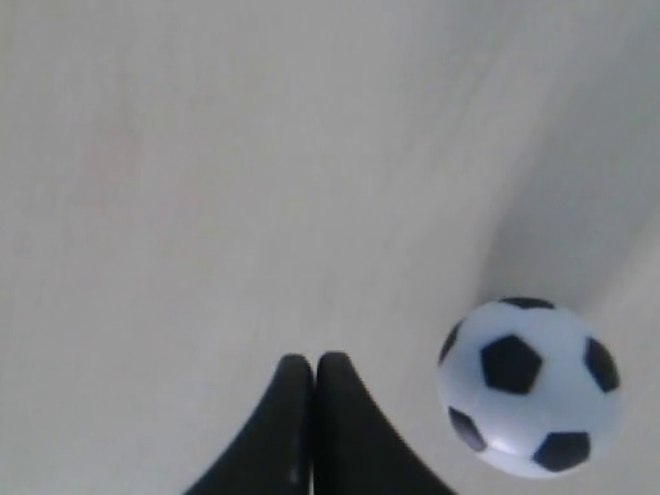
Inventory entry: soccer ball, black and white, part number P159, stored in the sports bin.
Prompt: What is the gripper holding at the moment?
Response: Nothing

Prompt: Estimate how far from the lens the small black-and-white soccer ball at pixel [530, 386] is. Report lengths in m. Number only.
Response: 0.115

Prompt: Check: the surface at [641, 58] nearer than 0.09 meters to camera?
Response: No.

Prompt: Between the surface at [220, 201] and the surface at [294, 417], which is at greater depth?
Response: surface at [220, 201]

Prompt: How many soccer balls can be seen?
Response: One

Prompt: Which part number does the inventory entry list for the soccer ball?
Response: P159

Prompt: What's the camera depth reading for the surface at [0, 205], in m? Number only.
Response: 0.137

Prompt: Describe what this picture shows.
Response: A black-and-white toy soccer ball rests on a plain pale surface, to the right of the dark tips of a gripper.

